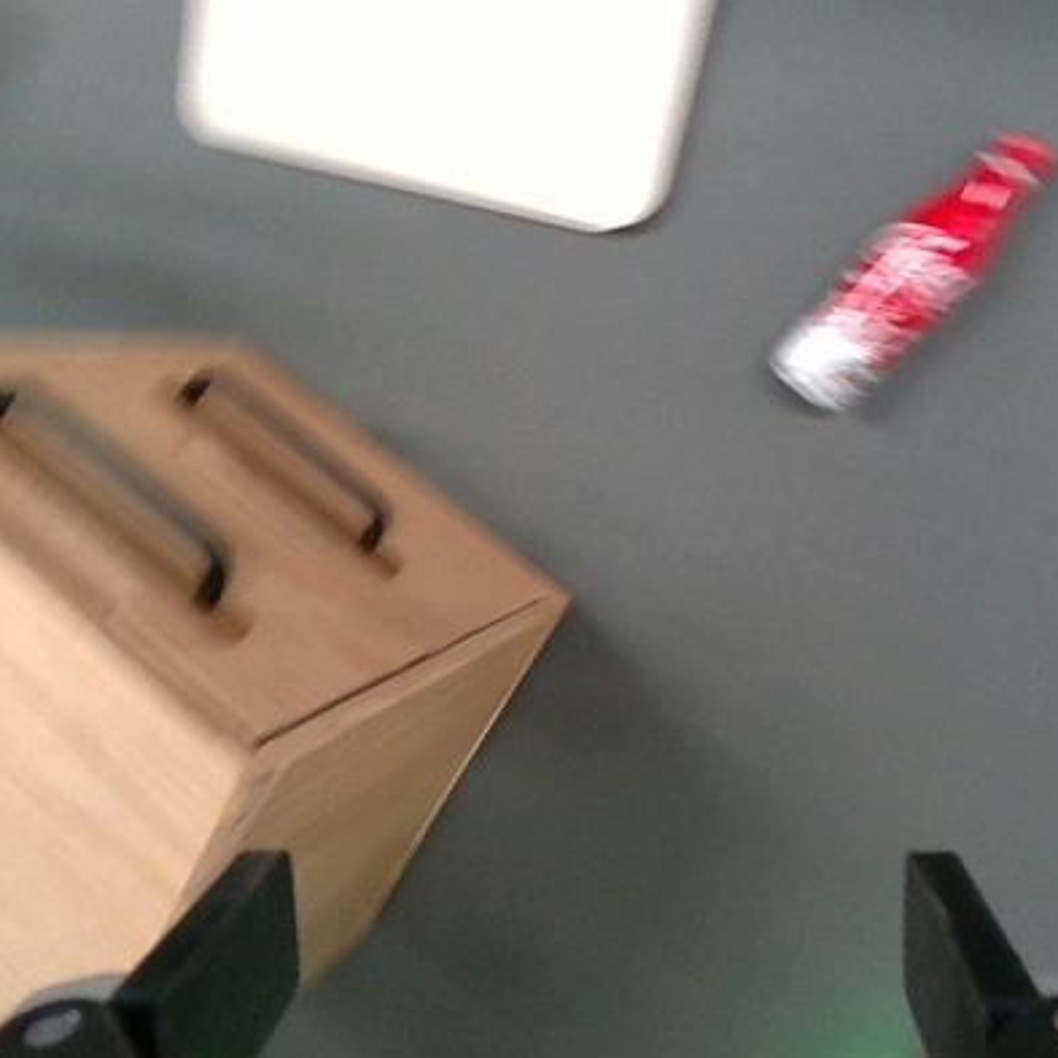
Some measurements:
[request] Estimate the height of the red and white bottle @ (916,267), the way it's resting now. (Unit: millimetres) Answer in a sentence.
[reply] In this pose, the height of the red and white bottle @ (916,267) is 48 millimeters.
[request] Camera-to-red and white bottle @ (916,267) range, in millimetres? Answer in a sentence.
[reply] The distance from the camera to the red and white bottle @ (916,267) is 598 millimeters.
